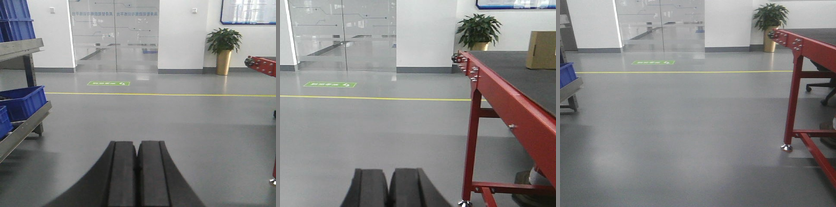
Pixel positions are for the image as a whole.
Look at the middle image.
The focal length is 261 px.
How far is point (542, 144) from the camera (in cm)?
58.0
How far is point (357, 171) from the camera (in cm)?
12.3
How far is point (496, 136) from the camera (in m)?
2.185
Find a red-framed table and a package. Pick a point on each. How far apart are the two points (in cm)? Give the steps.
Red-framed table: at (514, 105), depth: about 75.1 cm
Package: at (540, 50), depth: about 110.1 cm
Offset in the image plane: about 37.2 cm
Depth offset = 110.1 - 75.1 = 35.0 cm
Distance = sqrt(offset in the image plane^2 + depth offset^2) = sqrt(37.2^2 + 35.0^2) = 51.1 cm
